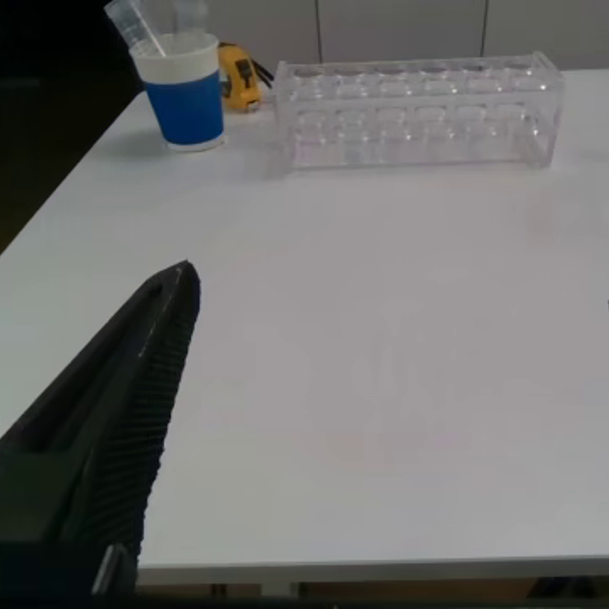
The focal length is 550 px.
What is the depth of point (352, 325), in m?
0.331
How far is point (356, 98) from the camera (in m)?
0.447
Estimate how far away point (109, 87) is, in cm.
287.3
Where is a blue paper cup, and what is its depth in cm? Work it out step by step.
Pixel: (181, 75)
Opposite edges: (149, 97), (219, 87)
Span in pixels = sqrt((219 - 149)^2 + (97 - 87)^2) = 71 px
True span ≈ 6.3 cm
Depth = focal length * true span / span in pixels = 550 * 6.3 / 71 = 48.8 cm
